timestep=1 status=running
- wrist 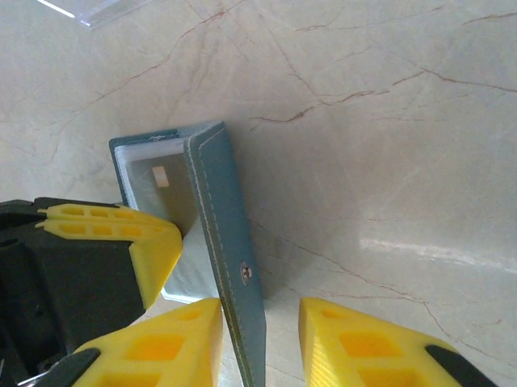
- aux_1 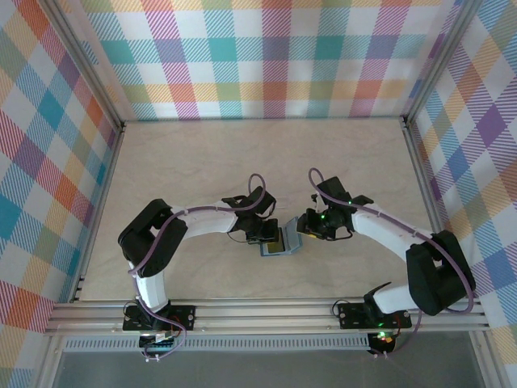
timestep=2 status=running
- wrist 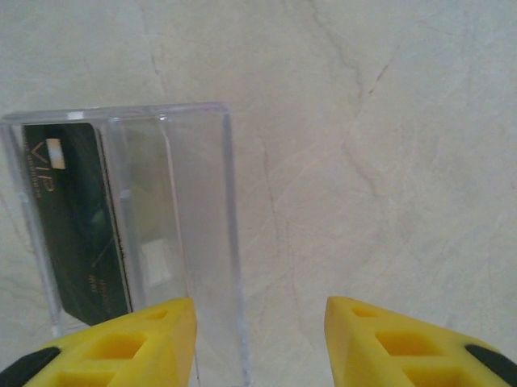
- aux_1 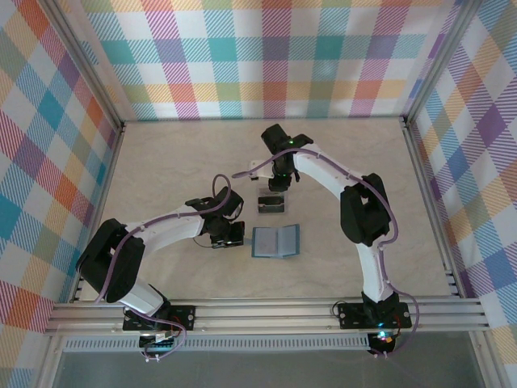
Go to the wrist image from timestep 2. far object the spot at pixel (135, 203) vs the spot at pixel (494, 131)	The spot at pixel (494, 131)
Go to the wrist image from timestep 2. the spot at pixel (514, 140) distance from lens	0.20 metres
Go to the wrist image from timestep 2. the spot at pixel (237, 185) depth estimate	0.16 metres
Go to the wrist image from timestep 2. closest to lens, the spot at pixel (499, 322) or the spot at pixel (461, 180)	The spot at pixel (461, 180)
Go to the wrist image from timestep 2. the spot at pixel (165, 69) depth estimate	0.14 metres
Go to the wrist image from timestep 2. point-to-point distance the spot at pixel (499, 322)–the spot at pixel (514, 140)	0.14 metres
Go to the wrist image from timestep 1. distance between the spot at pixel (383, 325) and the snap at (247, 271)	0.08 metres
